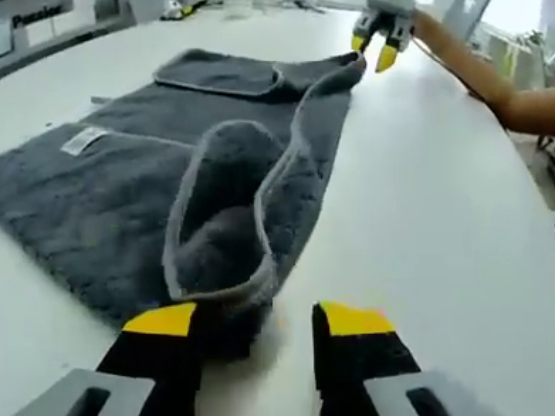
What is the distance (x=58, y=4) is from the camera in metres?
1.709

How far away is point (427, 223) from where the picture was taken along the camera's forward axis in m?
0.199

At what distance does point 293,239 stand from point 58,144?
25.4cm

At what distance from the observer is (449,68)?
45.4cm

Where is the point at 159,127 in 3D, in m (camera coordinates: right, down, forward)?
(-0.119, -0.080, 0.280)

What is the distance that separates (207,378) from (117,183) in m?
0.158

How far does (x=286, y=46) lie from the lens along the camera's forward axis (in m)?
0.596

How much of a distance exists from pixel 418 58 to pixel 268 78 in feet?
1.493

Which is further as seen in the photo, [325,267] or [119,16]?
[119,16]

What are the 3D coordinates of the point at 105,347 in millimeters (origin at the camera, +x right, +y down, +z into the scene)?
(-82, 72, 120)

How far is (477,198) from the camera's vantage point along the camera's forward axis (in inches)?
8.79

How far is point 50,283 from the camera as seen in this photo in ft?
0.459

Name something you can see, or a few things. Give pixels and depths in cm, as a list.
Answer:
- grey towel [128, 189]: 20.2 cm
- white table [433, 230]: 19.4 cm

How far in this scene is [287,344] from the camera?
0.135 m

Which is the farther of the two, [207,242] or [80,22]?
[80,22]

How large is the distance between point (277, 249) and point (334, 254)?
34 millimetres

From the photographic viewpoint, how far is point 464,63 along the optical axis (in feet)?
1.349

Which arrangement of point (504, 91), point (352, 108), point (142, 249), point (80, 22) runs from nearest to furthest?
1. point (142, 249)
2. point (352, 108)
3. point (504, 91)
4. point (80, 22)
